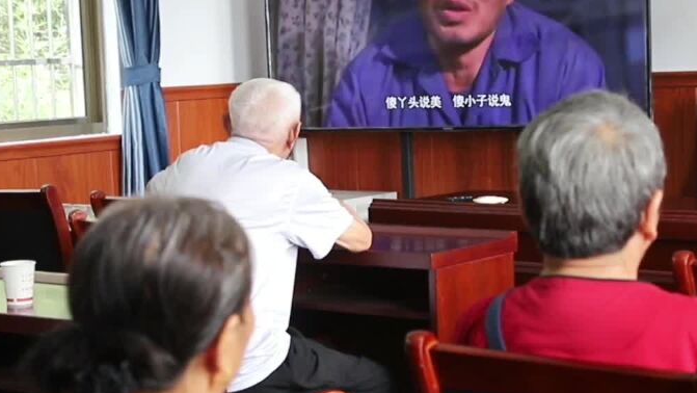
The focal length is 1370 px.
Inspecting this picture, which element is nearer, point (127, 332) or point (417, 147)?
point (127, 332)

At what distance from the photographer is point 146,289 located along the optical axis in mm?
1075

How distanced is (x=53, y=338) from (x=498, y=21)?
536cm

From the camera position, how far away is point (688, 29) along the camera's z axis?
244 inches

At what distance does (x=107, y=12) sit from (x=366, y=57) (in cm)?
126

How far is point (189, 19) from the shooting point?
22.8 feet

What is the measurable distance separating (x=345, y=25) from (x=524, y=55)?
96 centimetres

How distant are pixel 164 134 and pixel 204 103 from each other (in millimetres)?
460

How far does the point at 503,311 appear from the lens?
1.74m

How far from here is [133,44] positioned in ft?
21.4

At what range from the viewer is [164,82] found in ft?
22.4

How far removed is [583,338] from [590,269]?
0.30ft

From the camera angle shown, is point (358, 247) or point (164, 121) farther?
point (164, 121)

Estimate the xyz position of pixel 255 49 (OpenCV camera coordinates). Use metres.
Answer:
(-0.50, -0.78, 7.34)

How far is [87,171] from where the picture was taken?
21.4 ft

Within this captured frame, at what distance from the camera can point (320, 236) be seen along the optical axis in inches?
121

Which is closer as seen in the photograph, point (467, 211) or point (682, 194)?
point (467, 211)

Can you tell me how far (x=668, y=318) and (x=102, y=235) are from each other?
763mm

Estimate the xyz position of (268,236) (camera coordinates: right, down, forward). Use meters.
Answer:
(-0.18, 0.09, 3.02)

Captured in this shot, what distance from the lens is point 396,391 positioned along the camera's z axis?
13.1 feet

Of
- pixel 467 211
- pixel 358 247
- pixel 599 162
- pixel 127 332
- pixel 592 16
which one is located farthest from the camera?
pixel 592 16

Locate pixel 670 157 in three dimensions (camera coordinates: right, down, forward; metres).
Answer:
(1.49, -0.18, 6.38)

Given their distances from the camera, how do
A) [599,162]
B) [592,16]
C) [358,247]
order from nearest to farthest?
[599,162]
[358,247]
[592,16]
